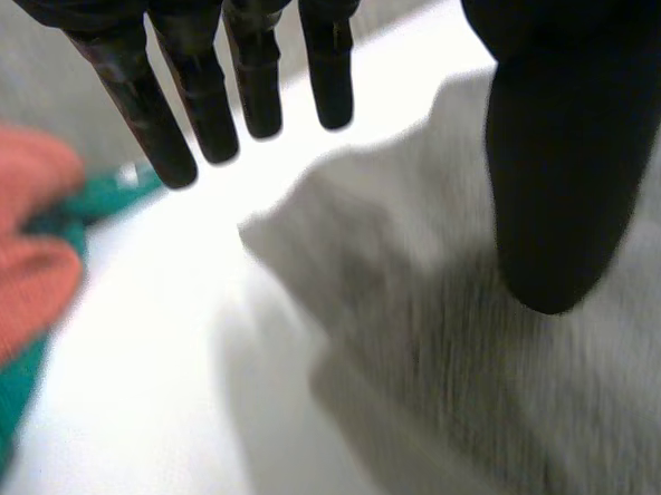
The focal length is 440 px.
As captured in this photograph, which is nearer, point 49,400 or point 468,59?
point 49,400

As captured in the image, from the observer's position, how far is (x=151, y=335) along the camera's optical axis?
26.6 centimetres

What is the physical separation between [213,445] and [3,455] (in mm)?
129

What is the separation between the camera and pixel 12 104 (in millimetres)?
528

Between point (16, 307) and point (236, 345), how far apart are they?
0.618 ft

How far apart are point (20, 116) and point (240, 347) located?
502 millimetres

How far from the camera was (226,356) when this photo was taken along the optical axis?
0.23m

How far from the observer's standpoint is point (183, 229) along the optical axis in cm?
36.6

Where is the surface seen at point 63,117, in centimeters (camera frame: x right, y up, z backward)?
(-33.7, 16.4, -55.3)

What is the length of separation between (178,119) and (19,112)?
183mm

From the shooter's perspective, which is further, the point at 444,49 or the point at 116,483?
the point at 444,49

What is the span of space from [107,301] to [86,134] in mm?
348

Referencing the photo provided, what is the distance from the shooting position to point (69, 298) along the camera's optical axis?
33.5 cm

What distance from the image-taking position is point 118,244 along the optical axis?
0.39 metres

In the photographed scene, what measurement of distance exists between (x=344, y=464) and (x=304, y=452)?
0.02 m

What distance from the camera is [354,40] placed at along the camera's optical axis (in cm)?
63.8

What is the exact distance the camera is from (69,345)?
0.962 ft

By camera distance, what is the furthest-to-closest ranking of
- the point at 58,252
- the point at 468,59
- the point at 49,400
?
the point at 468,59, the point at 58,252, the point at 49,400

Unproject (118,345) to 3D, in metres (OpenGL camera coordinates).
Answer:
(-0.131, -0.061, -0.271)

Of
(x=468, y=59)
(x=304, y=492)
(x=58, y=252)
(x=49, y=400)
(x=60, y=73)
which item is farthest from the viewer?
(x=60, y=73)

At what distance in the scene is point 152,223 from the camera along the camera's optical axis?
40.3 cm

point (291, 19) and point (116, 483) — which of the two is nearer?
point (116, 483)

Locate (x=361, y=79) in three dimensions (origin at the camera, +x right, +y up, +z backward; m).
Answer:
(0.035, 0.190, -0.496)
